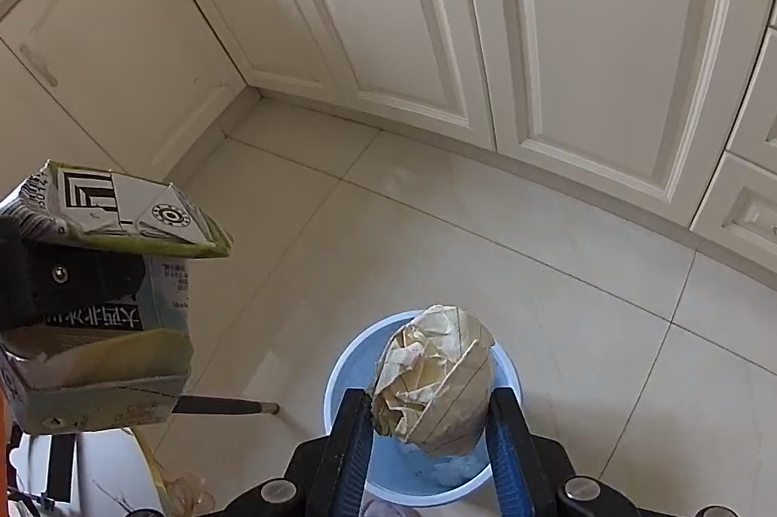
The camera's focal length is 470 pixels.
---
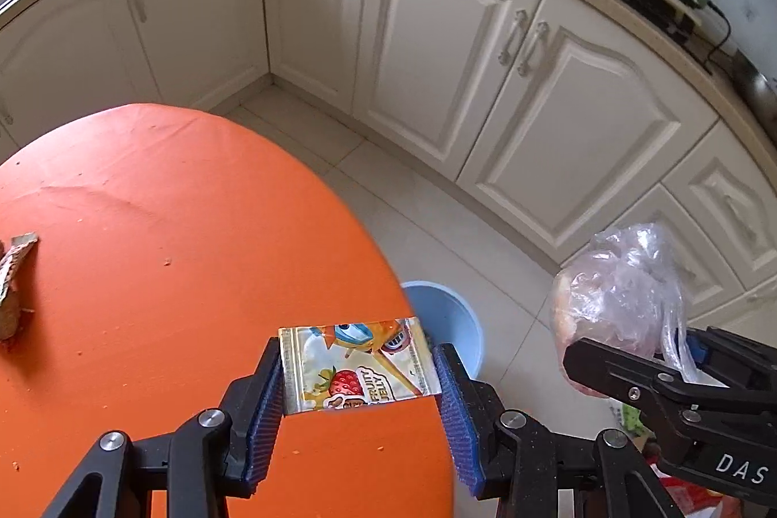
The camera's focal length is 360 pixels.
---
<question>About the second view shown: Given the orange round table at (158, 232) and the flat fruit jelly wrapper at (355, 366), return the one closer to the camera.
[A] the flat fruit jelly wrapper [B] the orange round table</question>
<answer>A</answer>
